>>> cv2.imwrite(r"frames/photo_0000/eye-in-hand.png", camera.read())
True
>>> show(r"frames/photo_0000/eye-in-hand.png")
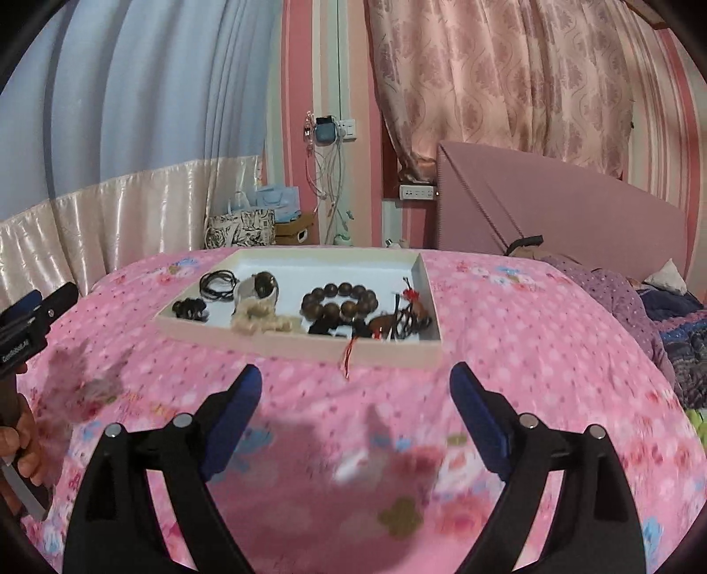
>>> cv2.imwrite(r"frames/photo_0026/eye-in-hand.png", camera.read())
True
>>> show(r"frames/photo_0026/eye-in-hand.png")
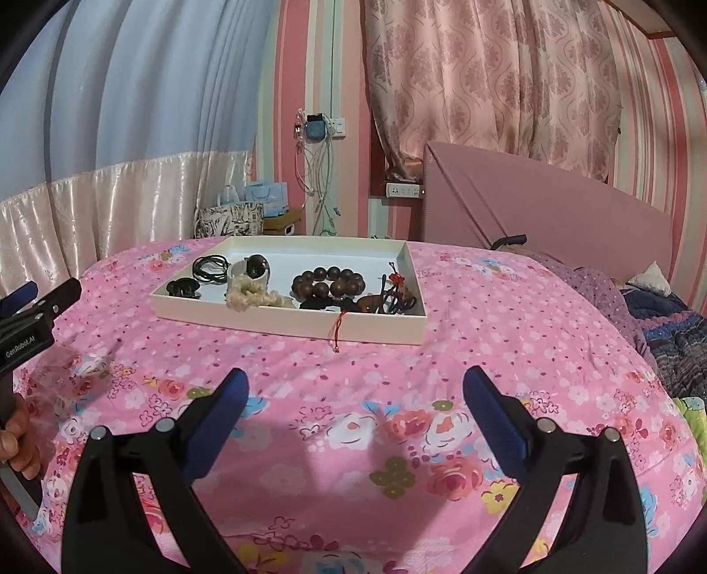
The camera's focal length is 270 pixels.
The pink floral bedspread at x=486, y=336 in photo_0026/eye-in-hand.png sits 10.4 inches from the camera.
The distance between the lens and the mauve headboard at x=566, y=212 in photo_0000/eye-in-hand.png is 35.4 inches.
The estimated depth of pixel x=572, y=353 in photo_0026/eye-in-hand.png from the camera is 8.9 inches.
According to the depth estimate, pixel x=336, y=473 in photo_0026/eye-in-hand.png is 5.5 inches from the camera.
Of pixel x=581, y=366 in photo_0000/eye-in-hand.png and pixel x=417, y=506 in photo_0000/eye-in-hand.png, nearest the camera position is pixel x=417, y=506 in photo_0000/eye-in-hand.png.
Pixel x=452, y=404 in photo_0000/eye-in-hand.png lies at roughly 7.8 inches from the camera.
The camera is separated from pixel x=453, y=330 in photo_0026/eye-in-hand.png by 10.7 inches.
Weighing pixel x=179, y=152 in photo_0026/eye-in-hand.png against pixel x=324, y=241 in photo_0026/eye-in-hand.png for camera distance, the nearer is pixel x=324, y=241 in photo_0026/eye-in-hand.png.
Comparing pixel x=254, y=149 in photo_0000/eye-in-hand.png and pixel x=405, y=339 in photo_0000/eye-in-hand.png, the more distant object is pixel x=254, y=149 in photo_0000/eye-in-hand.png.
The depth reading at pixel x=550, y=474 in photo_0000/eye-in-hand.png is 4.8 inches.
